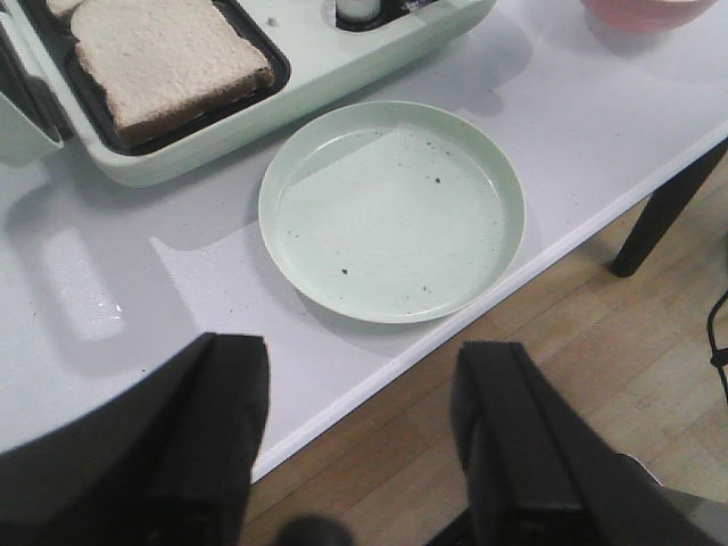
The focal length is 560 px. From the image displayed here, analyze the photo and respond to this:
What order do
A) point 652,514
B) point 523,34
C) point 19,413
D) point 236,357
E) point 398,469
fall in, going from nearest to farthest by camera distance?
1. point 652,514
2. point 236,357
3. point 19,413
4. point 523,34
5. point 398,469

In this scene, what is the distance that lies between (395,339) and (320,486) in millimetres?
789

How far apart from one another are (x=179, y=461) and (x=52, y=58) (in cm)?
39.5

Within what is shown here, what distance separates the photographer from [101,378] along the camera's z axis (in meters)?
0.347

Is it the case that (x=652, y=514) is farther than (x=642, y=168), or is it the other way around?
(x=642, y=168)

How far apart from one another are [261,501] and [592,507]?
1072 millimetres

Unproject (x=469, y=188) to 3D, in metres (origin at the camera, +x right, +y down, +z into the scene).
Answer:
(0.077, -0.044, 0.411)

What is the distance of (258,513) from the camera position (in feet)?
3.333

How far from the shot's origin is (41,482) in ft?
0.213

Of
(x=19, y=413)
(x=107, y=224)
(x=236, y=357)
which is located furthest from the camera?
(x=107, y=224)

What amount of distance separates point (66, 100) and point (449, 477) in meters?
0.929

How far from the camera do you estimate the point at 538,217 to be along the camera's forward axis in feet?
1.328

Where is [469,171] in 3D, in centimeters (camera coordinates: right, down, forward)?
(7.8, -5.7, 41.8)

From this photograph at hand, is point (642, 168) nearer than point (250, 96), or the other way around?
point (250, 96)

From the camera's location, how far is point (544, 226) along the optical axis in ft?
1.315

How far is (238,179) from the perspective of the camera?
1.376 ft

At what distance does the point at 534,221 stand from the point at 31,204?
0.364 meters

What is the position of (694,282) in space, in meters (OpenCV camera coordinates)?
(0.732, 0.078, 1.250)

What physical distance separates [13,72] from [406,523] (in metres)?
0.950

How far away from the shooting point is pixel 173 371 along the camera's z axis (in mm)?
96

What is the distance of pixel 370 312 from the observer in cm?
36.0

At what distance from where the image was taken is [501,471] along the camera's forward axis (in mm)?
80

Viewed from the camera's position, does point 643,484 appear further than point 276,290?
No
